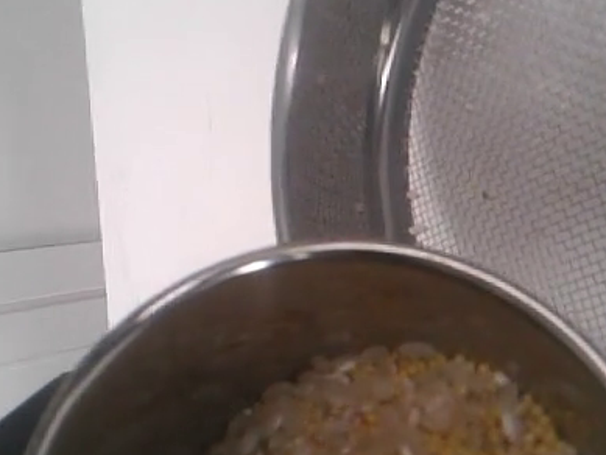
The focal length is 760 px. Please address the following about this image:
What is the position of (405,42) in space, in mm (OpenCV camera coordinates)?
(31, -56, 233)

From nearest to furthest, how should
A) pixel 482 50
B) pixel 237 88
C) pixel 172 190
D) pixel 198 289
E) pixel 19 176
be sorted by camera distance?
pixel 198 289 < pixel 482 50 < pixel 237 88 < pixel 172 190 < pixel 19 176

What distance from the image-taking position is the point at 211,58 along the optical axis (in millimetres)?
350

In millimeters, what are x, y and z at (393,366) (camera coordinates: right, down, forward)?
(12, 19, 104)

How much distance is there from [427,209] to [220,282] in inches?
6.07

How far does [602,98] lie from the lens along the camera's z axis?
19.4 centimetres

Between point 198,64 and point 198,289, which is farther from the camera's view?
point 198,64

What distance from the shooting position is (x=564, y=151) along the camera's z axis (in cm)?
20.4

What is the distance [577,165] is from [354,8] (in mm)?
77

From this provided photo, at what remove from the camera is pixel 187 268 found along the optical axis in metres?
0.38

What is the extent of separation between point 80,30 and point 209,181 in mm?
625

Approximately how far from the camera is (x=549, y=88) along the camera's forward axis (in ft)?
0.68

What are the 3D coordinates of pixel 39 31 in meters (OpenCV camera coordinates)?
(-0.297, -0.221, 0.879)

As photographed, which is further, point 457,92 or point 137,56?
point 137,56

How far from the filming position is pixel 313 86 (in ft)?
0.72

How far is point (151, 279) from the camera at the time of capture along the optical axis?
415 millimetres

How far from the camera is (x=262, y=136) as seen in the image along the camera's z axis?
12.77 inches

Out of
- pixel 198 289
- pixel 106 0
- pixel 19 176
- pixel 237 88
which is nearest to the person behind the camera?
pixel 198 289

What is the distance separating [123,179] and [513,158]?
26.7cm

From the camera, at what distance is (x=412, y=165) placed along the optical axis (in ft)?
0.79

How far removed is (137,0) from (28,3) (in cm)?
53.7

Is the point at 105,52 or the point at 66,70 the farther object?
the point at 66,70

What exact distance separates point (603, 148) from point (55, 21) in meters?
0.81
